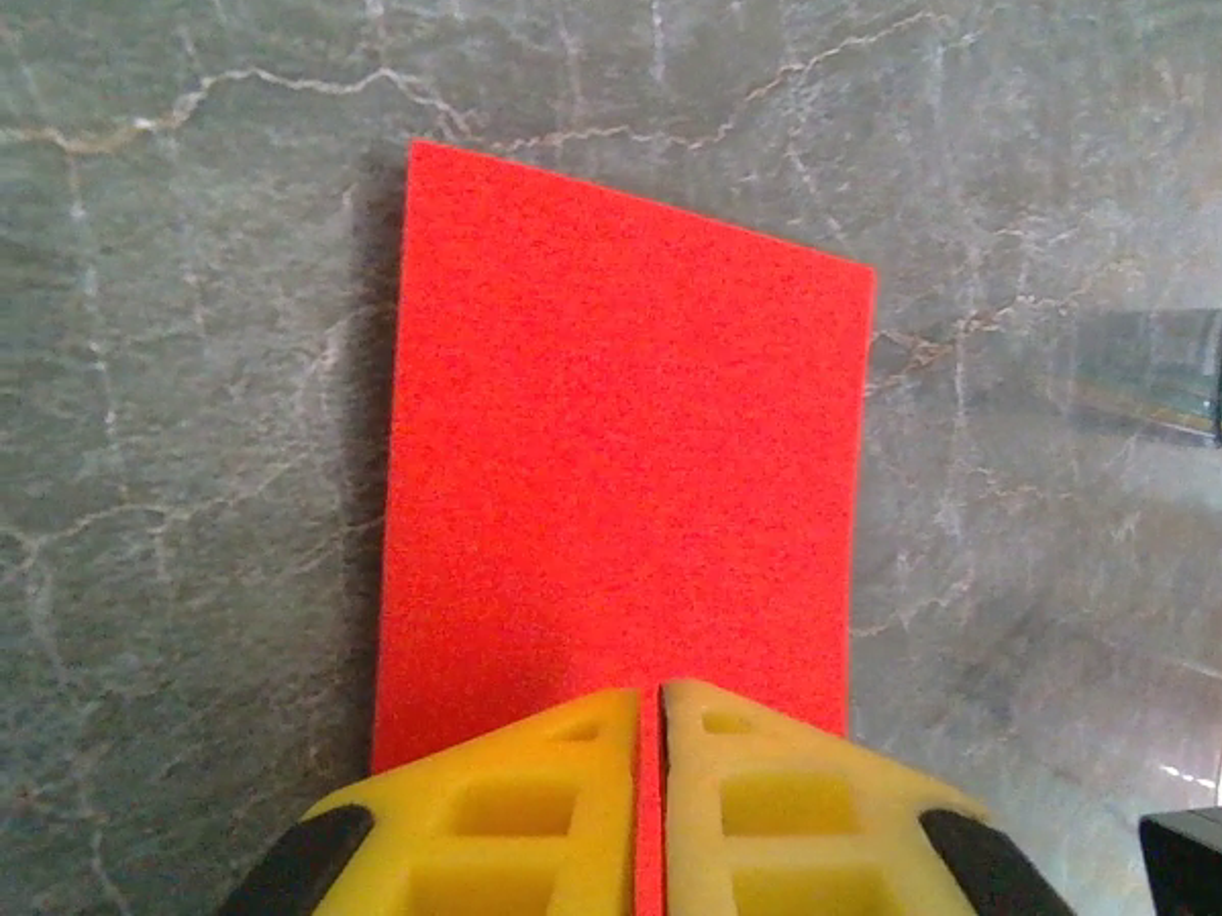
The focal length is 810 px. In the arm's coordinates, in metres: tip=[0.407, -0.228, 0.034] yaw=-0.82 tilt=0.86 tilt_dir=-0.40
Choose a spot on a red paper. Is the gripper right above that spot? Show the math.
Red paper: at (627, 376)
Going straight down, the gripper lands at: (582, 691)
Error right in the picture ≈ 0.009 m
Error up in the picture ≈ 0.039 m
Picture right, in the arm's axes = (cos(yaw), sin(yaw)) = (cos(-0.82), sin(-0.82)) = (0.682, -0.731)
Picture up, in the arm's axes = (-sin(yaw), cos(yaw)) = (0.731, 0.682)
Move = error right × picture right + error up × picture up = 0.009 × (0.682, -0.731) + 0.039 × (0.731, 0.682) = (0.035, 0.020) m
New position = tip + move = (0.407, -0.228) + (0.035, 0.020) = (0.442, -0.208) m
Distance to move = √(0.035² + 0.020²) = 0.040 m
Lined up (within 0.02 m)? 0.040 ≥ 0.02, so no
